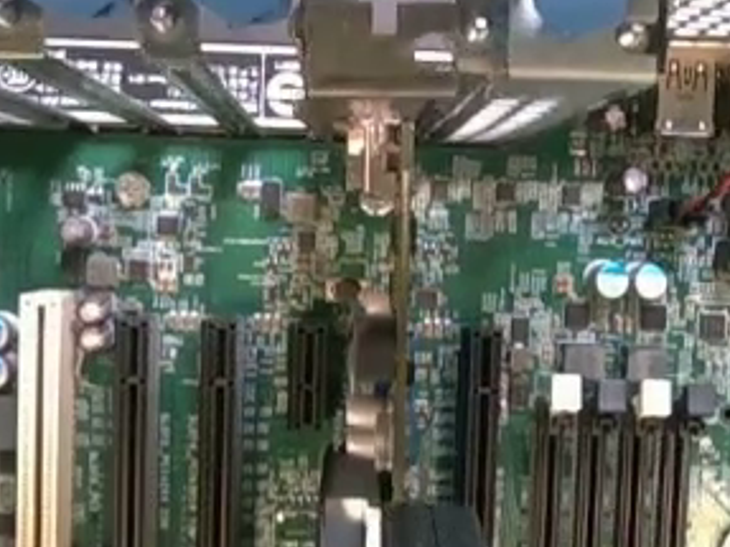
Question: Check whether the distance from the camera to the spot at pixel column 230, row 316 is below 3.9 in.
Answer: nope

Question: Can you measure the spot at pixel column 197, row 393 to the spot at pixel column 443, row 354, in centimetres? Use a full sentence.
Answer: The distance of the spot at pixel column 197, row 393 from the spot at pixel column 443, row 354 is about 6.1 cm.

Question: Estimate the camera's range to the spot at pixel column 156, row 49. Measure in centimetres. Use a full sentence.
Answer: In this image, the depth of the spot at pixel column 156, row 49 is roughly 13.1 cm.

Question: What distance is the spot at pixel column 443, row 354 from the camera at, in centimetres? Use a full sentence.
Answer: In camera coordinates, the spot at pixel column 443, row 354 has a depth of 24.5 cm.

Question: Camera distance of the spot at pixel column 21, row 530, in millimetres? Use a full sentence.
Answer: Looking through the camera, the spot at pixel column 21, row 530 is about 231 mm away.

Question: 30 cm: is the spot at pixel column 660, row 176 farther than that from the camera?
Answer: nope

